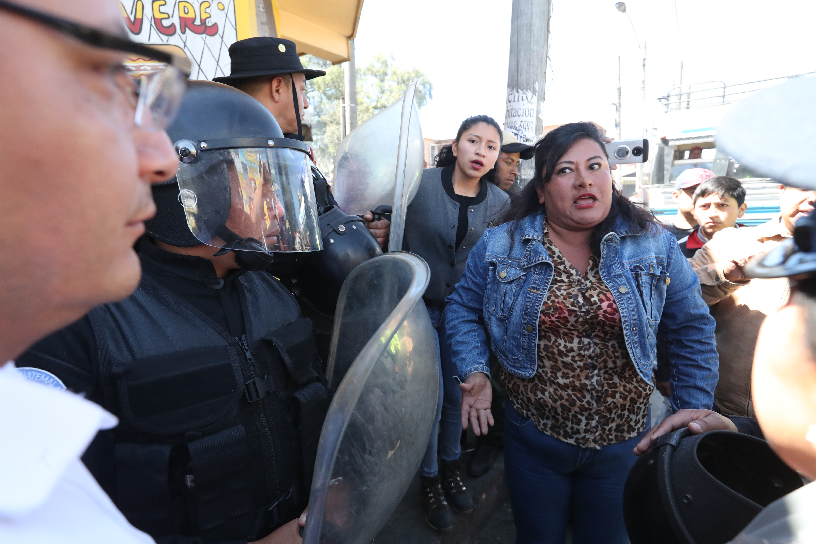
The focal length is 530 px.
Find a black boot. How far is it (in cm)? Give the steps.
Location: (456, 488)
Endpoints: (446, 461), (465, 513)
Size in the image = √((465 − 446)² + (513 − 461)²) = 55 px
Physical size ≈ 20.2 cm
Distance from the camera = focal length × physical size ÷ size in the image = 530 × 20.2 ÷ 55 = 194.7 cm
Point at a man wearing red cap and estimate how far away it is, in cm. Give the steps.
Location: (686, 201)
Endpoints: (676, 237), (696, 168)
Size in the image = √((696 − 676)² + (237 − 168)²) = 72 px
Physical size ≈ 36.2 cm
Distance from the camera = focal length × physical size ÷ size in the image = 530 × 36.2 ÷ 72 = 266.5 cm
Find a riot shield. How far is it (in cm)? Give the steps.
Location: (382, 163)
Endpoints: (362, 214), (411, 83)
Size in the image = √((411 − 362)² + (214 − 83)²) = 140 px
Physical size ≈ 46.7 cm
Distance from the camera = focal length × physical size ÷ size in the image = 530 × 46.7 ÷ 140 = 176.8 cm
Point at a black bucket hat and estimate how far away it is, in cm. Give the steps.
Location: (264, 59)
Endpoints: (230, 60), (325, 72)
Size in the image = √((325 − 230)² + (72 − 60)²) = 96 px
Physical size ≈ 32.6 cm
Distance from the camera = focal length × physical size ÷ size in the image = 530 × 32.6 ÷ 96 = 180.0 cm
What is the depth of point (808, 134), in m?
0.648
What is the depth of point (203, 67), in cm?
272.8
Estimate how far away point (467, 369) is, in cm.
143.5
